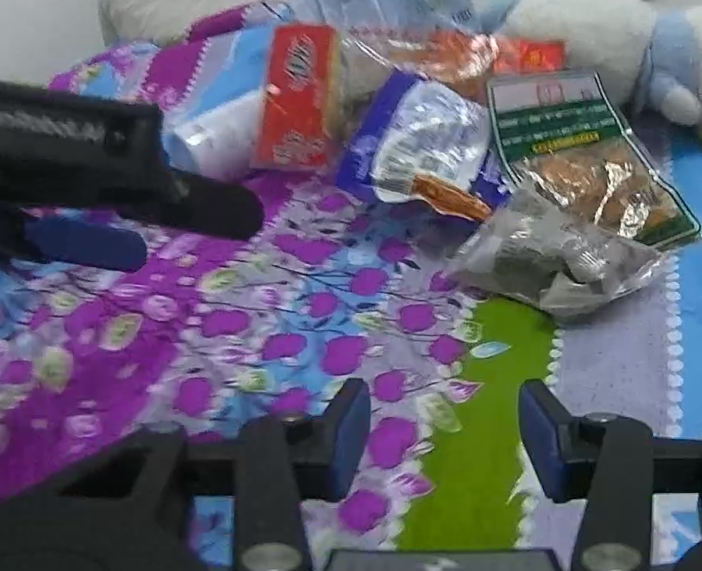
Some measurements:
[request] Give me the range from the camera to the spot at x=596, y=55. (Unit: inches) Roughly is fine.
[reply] Approx. 14 inches.
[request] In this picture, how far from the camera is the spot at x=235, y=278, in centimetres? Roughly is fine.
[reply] Approx. 33 centimetres.
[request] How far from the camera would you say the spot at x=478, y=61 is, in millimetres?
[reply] Approx. 375 millimetres.
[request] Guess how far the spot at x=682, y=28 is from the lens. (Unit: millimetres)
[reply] Approx. 348 millimetres.
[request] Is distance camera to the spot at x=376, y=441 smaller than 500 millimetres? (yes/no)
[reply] Yes.
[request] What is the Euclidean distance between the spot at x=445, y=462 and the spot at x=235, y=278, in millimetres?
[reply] Approx. 166 millimetres.
